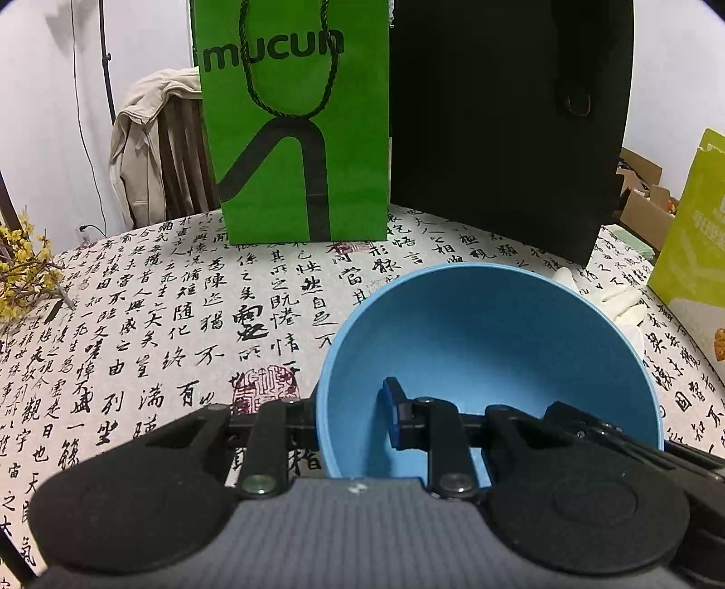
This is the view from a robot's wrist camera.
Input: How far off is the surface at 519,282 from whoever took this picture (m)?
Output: approximately 0.168 metres
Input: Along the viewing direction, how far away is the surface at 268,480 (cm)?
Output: approximately 6.2 centimetres
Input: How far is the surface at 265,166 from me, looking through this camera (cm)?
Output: approximately 30.4 centimetres
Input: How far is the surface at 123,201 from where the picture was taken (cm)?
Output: approximately 84.9 centimetres
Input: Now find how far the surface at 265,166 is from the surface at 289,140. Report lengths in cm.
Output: approximately 3.7 centimetres
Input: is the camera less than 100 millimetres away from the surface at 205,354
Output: no
